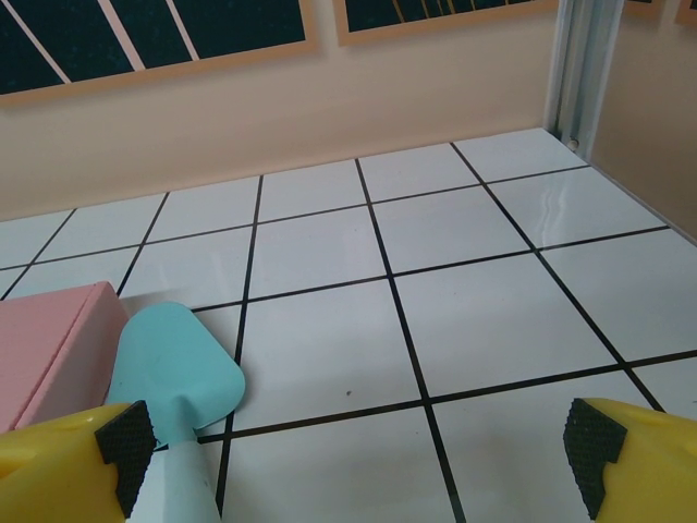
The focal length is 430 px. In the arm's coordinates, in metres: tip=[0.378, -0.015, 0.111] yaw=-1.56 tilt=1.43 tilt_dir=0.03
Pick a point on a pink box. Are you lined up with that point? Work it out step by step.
Pink box: pixel (44, 349)
Going straight down, the gripper lands: below the picture
Error right in the picture ≈ -0.166 m
Error up in the picture ≈ 0.097 m
Picture right, in the arm's axes = (cos(yaw), sin(yaw)) = (cos(-1.56), sin(-1.56)) = (0.011, -1.000)
Picture up, in the arm's axes = (-sin(yaw), cos(yaw)) = (1.000, 0.011)
Move = error right · picture right + error up · picture up = -0.166 · (0.011, -1.000) + 0.097 · (1.000, 0.011) = (0.095, 0.167) m
Goal = tip + move = (0.378, -0.015) + (0.095, 0.167) = (0.473, 0.152) m
Length of the move = √(0.095² + 0.167²) = 0.192 m
Lined up (within 0.02 m)? 0.192 ≥ 0.02, so no
